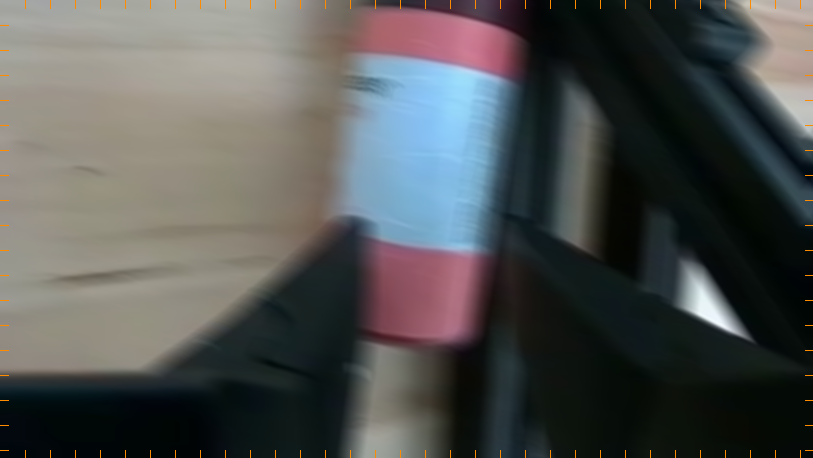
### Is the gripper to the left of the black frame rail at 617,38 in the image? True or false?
True

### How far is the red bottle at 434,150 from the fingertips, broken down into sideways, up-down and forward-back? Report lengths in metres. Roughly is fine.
It needs 0.00 meters left, 0.01 meters up and 0.02 meters forward.

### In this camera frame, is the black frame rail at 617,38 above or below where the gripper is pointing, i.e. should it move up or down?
In the picture, up.

